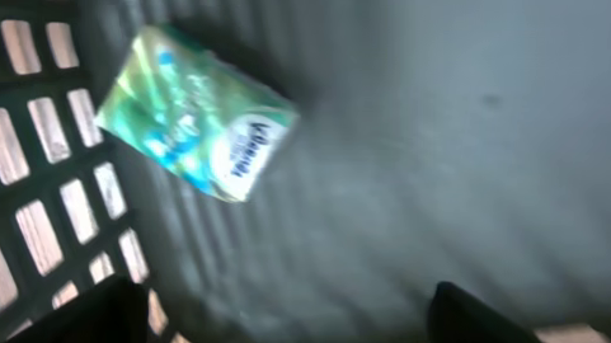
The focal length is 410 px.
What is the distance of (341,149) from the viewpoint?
20.8 cm

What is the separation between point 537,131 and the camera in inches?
7.97

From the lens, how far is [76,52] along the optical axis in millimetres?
178

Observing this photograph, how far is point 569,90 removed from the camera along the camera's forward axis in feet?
0.645

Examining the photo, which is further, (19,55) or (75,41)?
(75,41)

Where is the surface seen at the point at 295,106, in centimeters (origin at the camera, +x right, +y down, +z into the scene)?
(-0.5, -3.2, 20.2)

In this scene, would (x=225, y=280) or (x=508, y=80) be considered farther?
(x=225, y=280)

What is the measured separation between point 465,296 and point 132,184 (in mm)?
170

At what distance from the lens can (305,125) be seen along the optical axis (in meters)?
0.205

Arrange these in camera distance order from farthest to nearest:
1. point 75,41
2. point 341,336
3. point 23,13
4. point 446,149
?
point 341,336, point 446,149, point 75,41, point 23,13

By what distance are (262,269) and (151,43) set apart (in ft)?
0.427

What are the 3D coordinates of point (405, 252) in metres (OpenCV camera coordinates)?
(0.052, 0.042, 0.221)

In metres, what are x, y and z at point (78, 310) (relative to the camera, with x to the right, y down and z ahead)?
(-0.041, 0.025, 0.073)

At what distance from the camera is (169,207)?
0.218 metres

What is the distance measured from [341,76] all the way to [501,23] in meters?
0.076

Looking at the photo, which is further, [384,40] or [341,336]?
[341,336]

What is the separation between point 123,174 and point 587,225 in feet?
0.761

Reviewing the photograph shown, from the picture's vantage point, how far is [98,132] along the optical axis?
0.185 meters

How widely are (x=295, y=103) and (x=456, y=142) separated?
81mm

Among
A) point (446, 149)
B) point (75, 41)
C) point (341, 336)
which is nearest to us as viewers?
point (75, 41)

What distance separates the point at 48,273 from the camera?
14.9 centimetres

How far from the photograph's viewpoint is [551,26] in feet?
0.619

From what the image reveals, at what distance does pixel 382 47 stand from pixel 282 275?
0.130 metres
